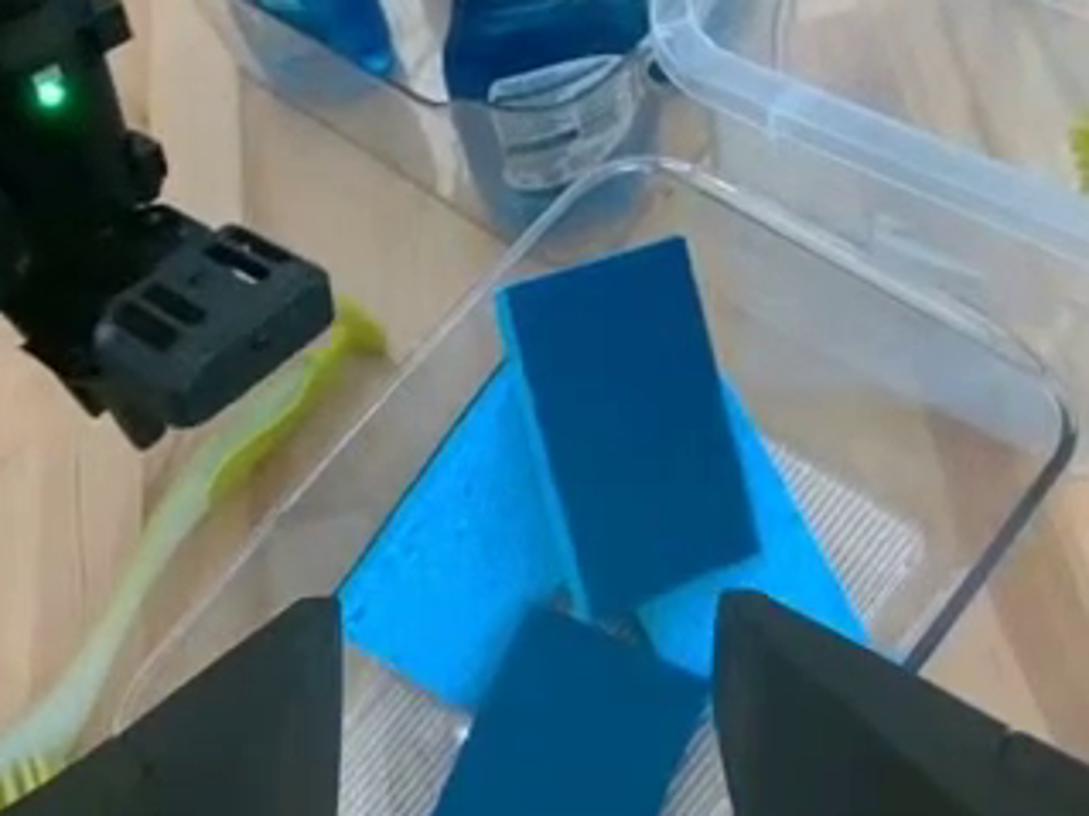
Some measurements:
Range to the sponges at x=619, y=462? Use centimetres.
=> 33.6cm.
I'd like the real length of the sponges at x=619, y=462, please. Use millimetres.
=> 104mm.
